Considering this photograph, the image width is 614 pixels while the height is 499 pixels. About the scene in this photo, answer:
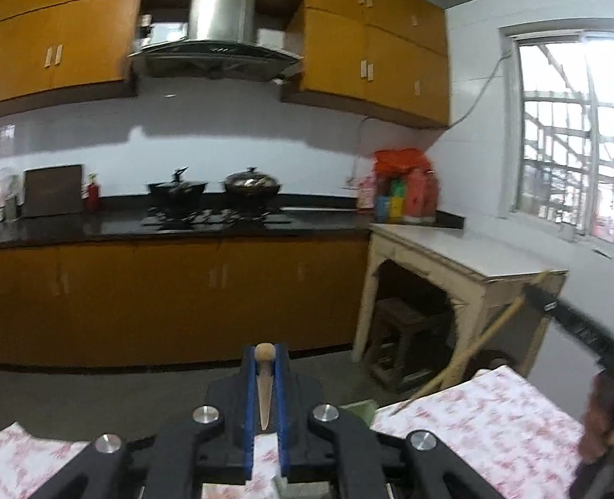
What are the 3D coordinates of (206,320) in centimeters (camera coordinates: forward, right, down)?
(145.8, -48.5, 34.3)

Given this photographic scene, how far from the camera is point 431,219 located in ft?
6.909

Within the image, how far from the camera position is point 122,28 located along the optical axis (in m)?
1.076

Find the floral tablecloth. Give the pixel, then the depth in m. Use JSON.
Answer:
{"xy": [497, 433], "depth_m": 0.493}

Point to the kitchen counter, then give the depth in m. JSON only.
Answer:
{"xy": [111, 233], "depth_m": 1.182}

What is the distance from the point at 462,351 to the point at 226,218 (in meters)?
1.220

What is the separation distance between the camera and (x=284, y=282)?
156.0 cm

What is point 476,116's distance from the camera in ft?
5.684

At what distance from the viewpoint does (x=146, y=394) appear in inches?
49.41

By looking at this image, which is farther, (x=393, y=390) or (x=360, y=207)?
(x=360, y=207)

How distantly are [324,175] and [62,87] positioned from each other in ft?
5.517

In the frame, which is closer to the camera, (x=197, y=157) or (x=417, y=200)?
(x=197, y=157)

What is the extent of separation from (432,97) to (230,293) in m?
1.795

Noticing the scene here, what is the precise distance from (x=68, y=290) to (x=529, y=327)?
7.836 feet

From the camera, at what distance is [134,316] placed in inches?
51.36

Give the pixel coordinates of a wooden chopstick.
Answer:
[264, 393]

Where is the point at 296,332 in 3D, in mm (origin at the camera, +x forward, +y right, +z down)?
(1686, -50, 449)

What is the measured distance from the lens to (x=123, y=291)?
4.110 ft

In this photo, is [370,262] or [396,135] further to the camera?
[396,135]

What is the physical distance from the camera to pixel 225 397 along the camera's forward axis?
87 millimetres
